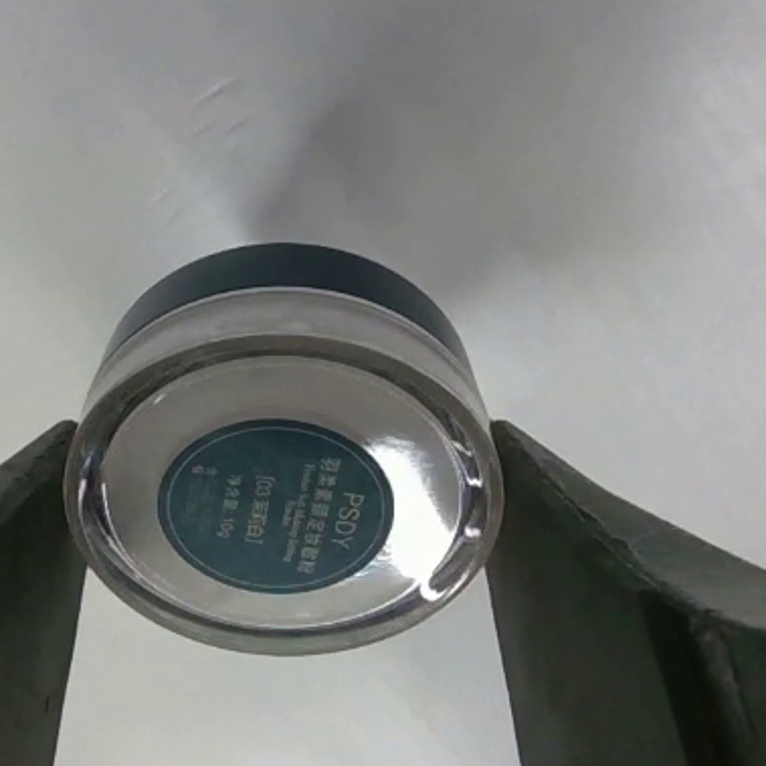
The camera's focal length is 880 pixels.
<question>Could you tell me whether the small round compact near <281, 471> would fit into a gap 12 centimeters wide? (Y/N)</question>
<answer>Y</answer>
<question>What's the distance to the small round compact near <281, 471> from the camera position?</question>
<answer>12.0 centimeters</answer>
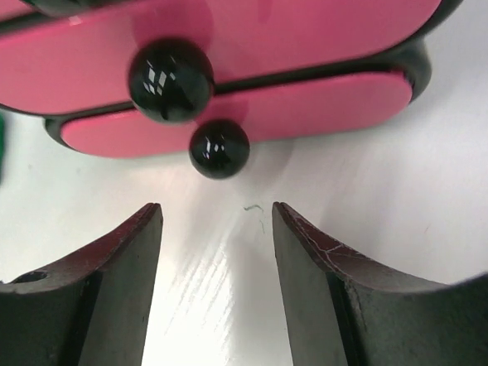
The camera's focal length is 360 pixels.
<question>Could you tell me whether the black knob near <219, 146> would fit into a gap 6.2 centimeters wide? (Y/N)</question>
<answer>Y</answer>
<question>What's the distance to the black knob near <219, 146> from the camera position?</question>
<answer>16.1 centimeters</answer>
